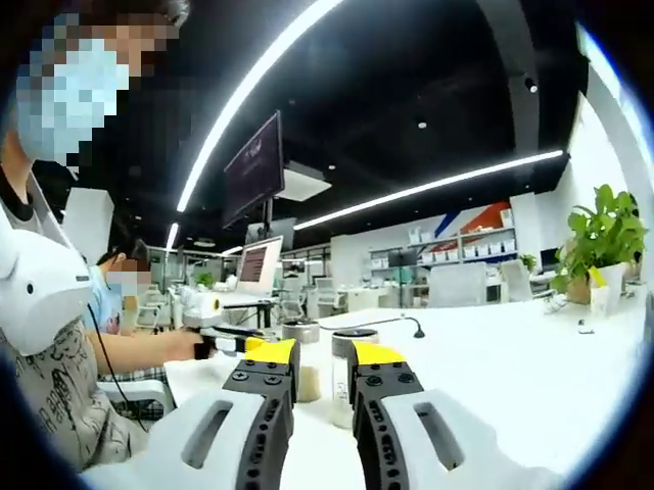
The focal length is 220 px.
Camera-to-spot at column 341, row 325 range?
0.85 m
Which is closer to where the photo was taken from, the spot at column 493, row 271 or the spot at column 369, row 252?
the spot at column 493, row 271
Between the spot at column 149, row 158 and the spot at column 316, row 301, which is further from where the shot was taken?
the spot at column 316, row 301
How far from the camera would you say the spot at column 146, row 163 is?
2.63 m
